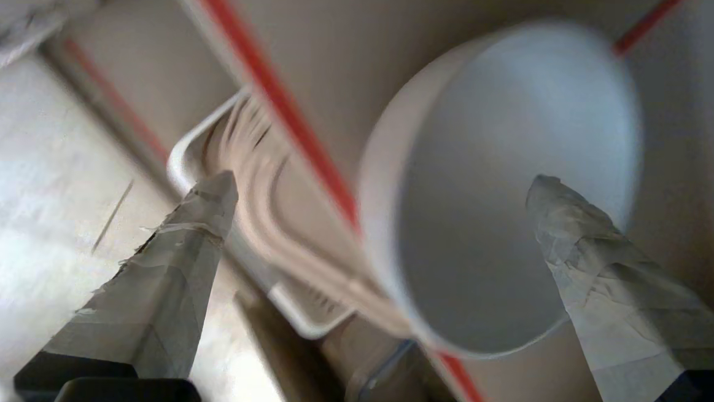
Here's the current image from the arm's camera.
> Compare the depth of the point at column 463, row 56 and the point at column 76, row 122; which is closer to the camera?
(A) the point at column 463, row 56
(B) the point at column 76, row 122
A
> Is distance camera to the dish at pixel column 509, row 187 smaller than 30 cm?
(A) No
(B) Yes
B
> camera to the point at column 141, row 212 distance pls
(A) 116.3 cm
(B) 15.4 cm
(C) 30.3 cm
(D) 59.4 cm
D
